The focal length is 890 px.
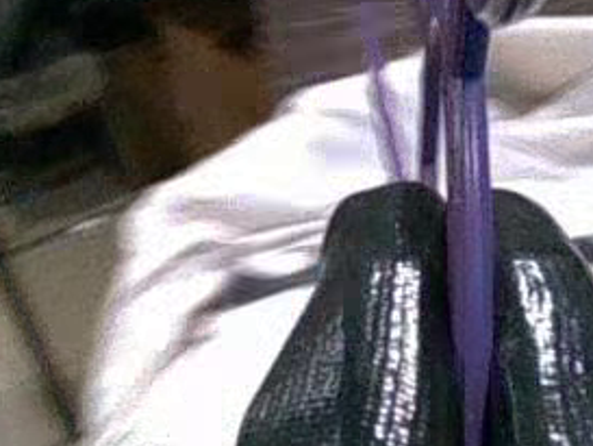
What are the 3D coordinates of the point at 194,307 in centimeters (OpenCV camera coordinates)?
(-4.7, 3.9, 42.4)

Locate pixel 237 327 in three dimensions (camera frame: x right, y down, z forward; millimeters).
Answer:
(-25, 44, 384)

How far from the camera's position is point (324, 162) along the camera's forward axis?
50.2 cm

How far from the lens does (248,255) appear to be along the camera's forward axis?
0.447 m

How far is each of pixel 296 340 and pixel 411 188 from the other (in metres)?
0.021

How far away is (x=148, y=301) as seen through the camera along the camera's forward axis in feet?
1.473

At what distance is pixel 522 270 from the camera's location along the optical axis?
0.073m

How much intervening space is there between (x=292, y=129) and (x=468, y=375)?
45.7 centimetres

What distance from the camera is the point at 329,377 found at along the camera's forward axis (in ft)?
0.219

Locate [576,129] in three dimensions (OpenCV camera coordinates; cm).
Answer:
(17.8, -5.9, 54.9)

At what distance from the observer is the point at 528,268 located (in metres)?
0.073

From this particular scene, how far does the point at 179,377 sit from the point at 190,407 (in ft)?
0.091

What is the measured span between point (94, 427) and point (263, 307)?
0.089 metres

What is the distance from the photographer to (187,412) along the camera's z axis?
345mm

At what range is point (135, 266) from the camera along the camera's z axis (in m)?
0.472

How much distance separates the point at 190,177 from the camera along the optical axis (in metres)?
0.507
